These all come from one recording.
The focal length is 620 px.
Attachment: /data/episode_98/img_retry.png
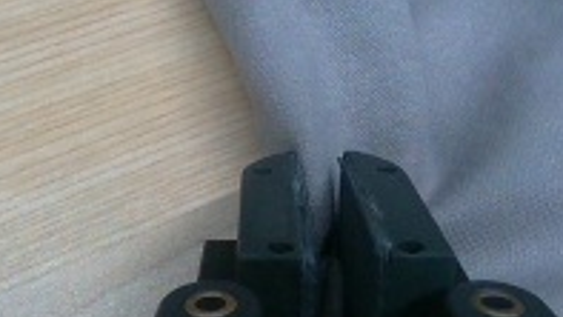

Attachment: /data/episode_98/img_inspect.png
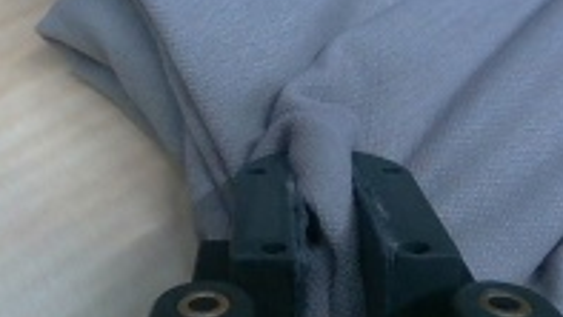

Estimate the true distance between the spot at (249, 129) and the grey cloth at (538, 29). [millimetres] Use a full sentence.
distance from the spot at (249, 129) to the grey cloth at (538, 29) is roughly 74 millimeters
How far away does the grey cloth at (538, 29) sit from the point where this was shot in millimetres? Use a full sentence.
In camera coordinates, the grey cloth at (538, 29) has a depth of 142 millimeters.
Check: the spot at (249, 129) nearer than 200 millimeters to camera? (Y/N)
Y
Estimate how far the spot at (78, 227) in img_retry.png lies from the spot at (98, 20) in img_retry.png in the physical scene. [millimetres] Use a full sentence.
From the spot at (98, 20) in img_retry.png to the spot at (78, 227) in img_retry.png it is 53 millimeters.
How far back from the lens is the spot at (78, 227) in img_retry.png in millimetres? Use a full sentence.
The spot at (78, 227) in img_retry.png sits 115 millimeters from the camera.
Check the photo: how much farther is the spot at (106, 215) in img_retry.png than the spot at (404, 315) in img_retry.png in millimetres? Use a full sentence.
The distance from the camera to the spot at (106, 215) in img_retry.png exceeds that to the spot at (404, 315) in img_retry.png by 38 millimeters.
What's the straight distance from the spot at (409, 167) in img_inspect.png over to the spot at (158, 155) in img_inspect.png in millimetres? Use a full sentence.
The Euclidean distance from the spot at (409, 167) in img_inspect.png to the spot at (158, 155) in img_inspect.png measures 50 millimeters.
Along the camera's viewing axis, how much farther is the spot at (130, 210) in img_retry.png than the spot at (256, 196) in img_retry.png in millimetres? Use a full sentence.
The depth of the spot at (130, 210) in img_retry.png minus the depth of the spot at (256, 196) in img_retry.png comes out to 25 millimeters.
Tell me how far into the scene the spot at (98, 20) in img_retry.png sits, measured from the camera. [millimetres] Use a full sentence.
The spot at (98, 20) in img_retry.png lies at roughly 144 millimeters from the camera.
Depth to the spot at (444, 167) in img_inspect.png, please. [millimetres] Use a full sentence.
In camera coordinates, the spot at (444, 167) in img_inspect.png has a depth of 113 millimeters.
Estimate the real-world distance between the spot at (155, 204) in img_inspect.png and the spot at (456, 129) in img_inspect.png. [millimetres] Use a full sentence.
The Euclidean distance from the spot at (155, 204) in img_inspect.png to the spot at (456, 129) in img_inspect.png measures 60 millimeters.
